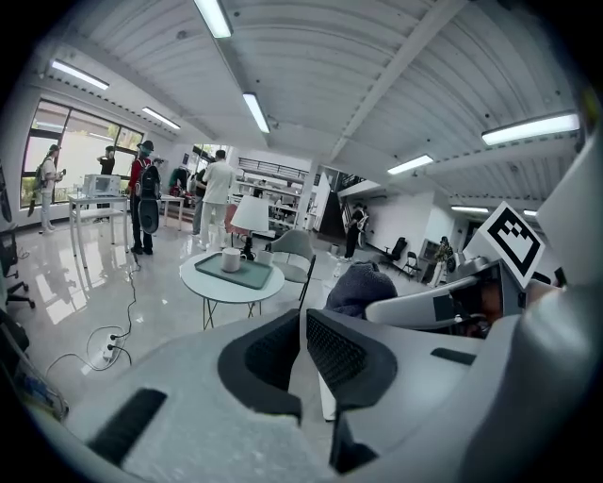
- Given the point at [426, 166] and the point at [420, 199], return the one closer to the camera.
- the point at [426, 166]
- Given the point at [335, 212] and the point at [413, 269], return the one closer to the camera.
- the point at [413, 269]
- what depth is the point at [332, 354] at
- 8 cm
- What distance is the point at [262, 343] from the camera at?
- 7 cm
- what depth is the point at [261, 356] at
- 6 cm
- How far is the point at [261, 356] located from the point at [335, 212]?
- 602 cm
